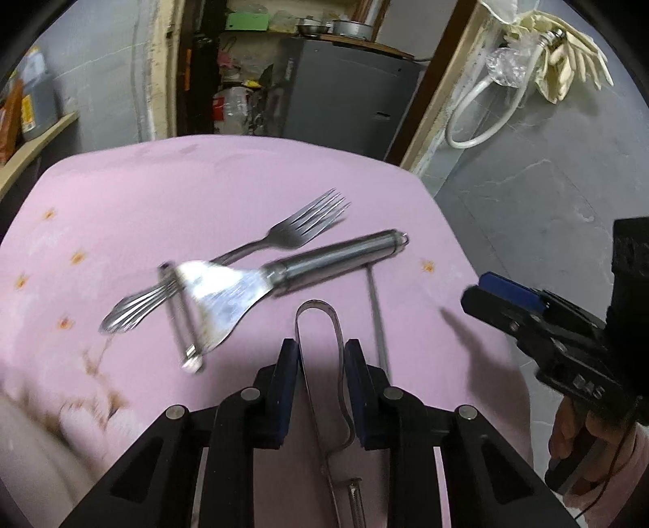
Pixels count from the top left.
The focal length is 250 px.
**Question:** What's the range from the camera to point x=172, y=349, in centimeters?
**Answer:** 10.7 centimeters

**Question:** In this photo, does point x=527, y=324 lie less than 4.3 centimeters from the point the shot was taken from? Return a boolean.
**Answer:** false

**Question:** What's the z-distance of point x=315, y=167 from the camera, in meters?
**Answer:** 0.213 meters

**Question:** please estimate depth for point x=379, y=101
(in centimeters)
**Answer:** 76.2 centimeters

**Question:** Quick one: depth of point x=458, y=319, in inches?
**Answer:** 6.5 inches

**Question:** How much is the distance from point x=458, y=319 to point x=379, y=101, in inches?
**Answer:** 37.4 inches

